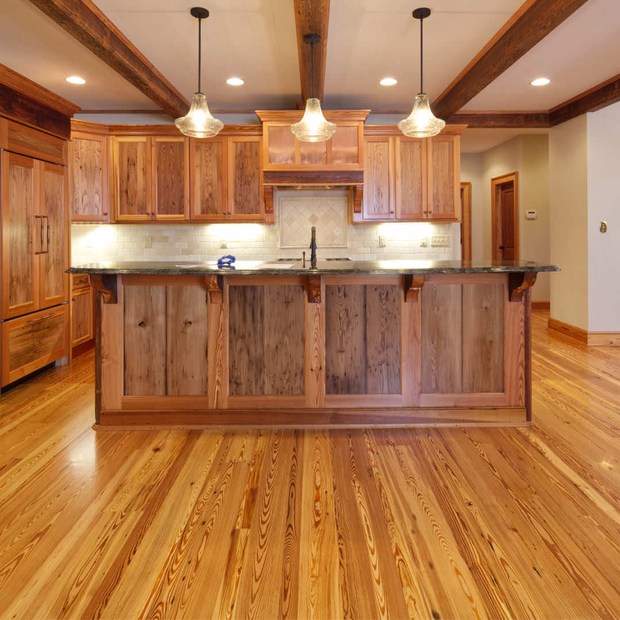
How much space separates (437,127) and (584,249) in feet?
9.44

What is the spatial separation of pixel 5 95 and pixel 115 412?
94.8 inches

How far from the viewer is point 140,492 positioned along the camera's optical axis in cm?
212

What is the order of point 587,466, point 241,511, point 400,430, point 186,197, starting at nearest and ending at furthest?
point 241,511, point 587,466, point 400,430, point 186,197

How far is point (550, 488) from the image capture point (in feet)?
7.07

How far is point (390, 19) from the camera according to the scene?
327 centimetres

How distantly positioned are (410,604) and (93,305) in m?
4.63

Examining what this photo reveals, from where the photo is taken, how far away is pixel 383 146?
5066mm

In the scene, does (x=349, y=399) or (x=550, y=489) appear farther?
(x=349, y=399)

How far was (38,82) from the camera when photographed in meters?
4.59

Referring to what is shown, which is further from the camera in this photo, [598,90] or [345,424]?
[598,90]

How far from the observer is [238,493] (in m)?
2.11

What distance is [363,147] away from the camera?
484 centimetres

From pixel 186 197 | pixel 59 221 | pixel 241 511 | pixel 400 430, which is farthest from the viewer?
pixel 186 197

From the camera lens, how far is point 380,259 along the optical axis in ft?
17.6

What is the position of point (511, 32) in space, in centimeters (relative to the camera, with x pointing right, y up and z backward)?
(137, 189, -333)

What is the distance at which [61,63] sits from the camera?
404cm

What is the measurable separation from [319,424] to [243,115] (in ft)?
12.4

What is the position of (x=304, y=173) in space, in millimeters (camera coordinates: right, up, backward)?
(-53, 1335, -4781)

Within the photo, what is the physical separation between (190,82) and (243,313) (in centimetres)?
266

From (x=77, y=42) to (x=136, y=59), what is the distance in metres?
0.42

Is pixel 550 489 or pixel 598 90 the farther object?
pixel 598 90

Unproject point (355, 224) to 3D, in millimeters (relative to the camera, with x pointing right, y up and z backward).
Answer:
(500, 933, -5367)
